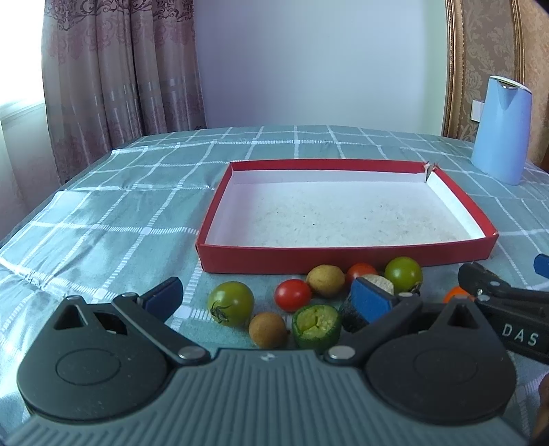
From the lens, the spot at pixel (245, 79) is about 1.17 m away.
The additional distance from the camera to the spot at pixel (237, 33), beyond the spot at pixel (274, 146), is 0.51 m.
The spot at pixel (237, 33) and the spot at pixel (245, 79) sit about 0.26 m from each other.
